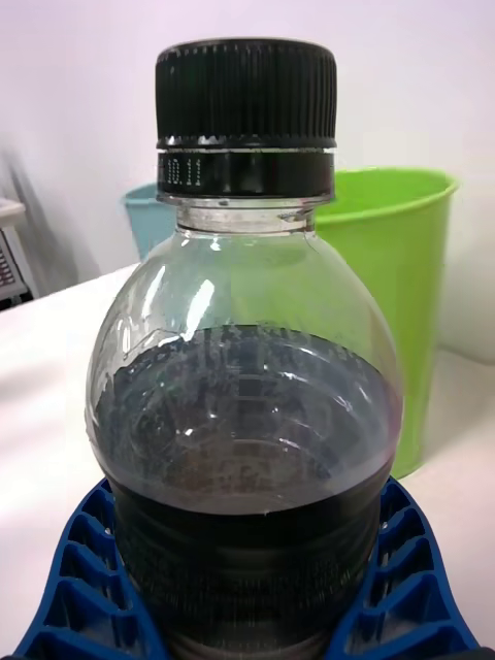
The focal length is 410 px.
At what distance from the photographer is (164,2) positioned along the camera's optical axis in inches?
23.33

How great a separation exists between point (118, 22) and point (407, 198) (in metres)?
0.69

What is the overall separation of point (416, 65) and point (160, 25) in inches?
17.45

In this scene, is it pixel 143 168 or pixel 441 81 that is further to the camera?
pixel 143 168

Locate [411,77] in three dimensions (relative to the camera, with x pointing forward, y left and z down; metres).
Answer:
(0.381, -0.160, -0.243)

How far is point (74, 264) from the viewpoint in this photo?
167.8 cm

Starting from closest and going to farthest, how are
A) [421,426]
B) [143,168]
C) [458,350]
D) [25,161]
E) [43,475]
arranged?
[421,426], [43,475], [458,350], [143,168], [25,161]

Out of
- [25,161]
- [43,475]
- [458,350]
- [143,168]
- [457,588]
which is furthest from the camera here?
[25,161]

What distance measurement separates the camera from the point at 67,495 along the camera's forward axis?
1.210ft

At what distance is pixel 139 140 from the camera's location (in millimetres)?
831

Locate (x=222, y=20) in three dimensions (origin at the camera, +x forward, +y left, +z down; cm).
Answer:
(52.3, 2.7, -40.9)

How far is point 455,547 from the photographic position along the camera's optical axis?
10.87 inches

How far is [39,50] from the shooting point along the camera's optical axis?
102.0 centimetres

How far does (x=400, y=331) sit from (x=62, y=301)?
29.74 inches

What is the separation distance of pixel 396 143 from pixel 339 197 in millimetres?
119

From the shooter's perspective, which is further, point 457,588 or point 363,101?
point 363,101

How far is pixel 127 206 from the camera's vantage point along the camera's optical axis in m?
0.39

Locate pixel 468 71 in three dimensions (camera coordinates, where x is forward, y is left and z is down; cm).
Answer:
(34.5, -19.4, -22.5)

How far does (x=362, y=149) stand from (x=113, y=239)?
36.19 inches

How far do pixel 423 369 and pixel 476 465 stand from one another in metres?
0.11

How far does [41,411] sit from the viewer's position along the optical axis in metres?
0.50

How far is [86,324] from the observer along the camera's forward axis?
0.72 metres

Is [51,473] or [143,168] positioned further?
[143,168]
